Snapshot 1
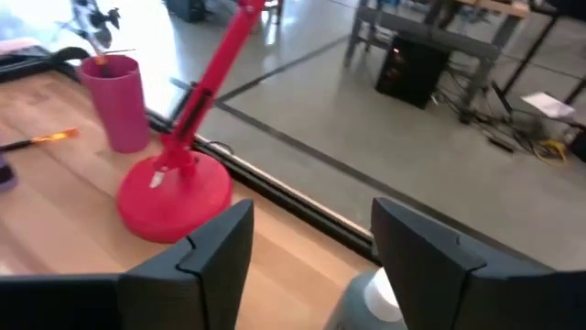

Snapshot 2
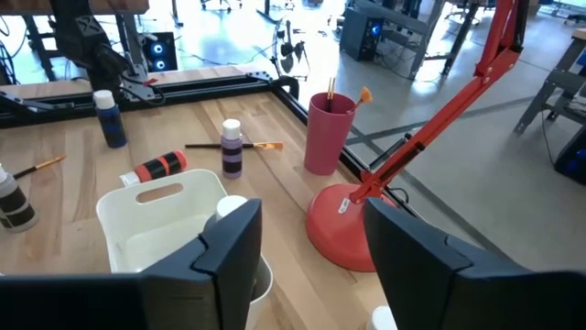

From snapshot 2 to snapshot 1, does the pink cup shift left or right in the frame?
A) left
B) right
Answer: A
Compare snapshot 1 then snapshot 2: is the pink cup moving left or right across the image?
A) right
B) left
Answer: A
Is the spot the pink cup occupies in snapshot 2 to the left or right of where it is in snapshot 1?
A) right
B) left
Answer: A
